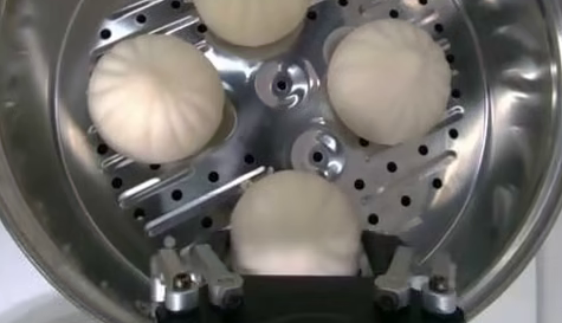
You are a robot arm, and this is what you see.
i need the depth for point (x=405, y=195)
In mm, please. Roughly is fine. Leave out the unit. 248
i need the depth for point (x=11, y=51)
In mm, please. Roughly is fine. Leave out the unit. 191
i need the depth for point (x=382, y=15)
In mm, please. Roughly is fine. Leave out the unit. 260
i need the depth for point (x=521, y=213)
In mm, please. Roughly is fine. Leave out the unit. 189
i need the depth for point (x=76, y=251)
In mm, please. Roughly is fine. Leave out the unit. 187
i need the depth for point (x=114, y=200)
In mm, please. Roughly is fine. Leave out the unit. 235
